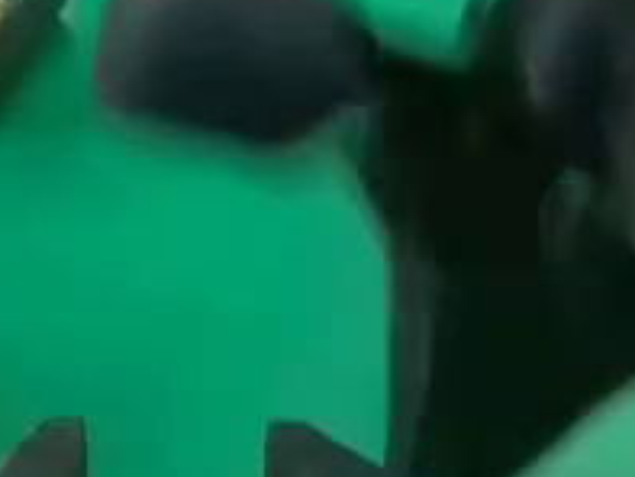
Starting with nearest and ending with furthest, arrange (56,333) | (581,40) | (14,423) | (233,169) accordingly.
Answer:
(581,40), (14,423), (56,333), (233,169)

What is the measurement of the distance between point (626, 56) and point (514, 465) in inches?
3.42

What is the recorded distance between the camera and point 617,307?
0.200 metres

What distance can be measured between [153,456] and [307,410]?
53 mm

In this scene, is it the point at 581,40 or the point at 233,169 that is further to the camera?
the point at 233,169

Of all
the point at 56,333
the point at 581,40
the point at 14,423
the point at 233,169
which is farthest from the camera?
the point at 233,169

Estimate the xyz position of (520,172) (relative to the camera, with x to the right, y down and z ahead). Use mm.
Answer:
(32, -11, 186)

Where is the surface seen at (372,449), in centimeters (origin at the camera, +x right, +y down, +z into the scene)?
(1.6, 6.7, 33.7)

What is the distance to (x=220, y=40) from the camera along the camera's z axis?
0.158m

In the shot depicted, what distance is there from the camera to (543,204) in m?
0.190

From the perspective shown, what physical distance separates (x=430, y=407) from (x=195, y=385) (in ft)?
0.492

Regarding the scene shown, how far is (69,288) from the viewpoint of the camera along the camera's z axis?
364 millimetres

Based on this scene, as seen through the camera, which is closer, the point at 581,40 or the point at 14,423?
the point at 581,40

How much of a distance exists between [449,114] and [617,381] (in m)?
0.064

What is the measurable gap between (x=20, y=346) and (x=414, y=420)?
0.588ft

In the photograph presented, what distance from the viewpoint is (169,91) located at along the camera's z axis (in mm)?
156

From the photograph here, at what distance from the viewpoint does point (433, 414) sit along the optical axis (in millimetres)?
208

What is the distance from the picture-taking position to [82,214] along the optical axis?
38.8 cm

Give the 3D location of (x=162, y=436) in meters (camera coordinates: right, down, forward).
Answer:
(-0.049, 0.063, 0.330)

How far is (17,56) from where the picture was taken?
1.387ft

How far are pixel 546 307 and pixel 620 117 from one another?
0.040 metres

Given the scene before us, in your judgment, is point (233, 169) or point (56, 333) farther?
point (233, 169)

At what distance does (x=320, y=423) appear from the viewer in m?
0.341
